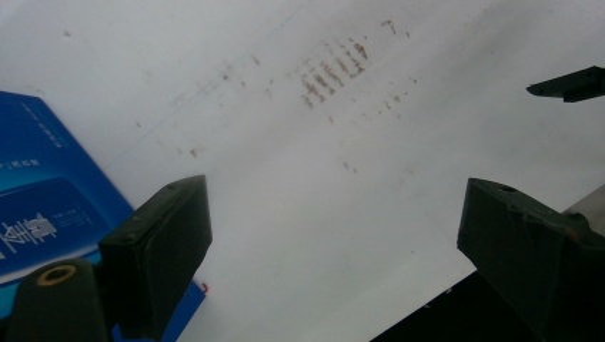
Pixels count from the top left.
The camera is separated from pixel column 512, row 297 by 7.5 centimeters.
A string stretched from pixel column 240, row 144 to pixel column 534, row 183 would measure 28.1 centimeters.
Pixel column 512, row 297 and pixel column 296, row 37 sit about 25.9 centimeters from each other.
Judging by eye, pixel column 532, row 153 is 28.8 centimeters from the camera.
Taking depth into account, pixel column 113, row 89 and pixel column 532, row 153 are 39.7 centimeters apart.
The z-distance from the camera to pixel column 240, row 144 is 28.9 centimeters.
